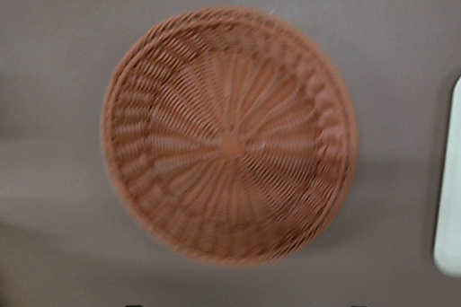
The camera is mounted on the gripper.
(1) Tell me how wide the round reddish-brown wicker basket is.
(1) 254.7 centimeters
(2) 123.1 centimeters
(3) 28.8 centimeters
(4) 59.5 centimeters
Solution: 3
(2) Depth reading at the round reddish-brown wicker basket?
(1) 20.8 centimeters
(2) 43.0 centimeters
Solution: 2
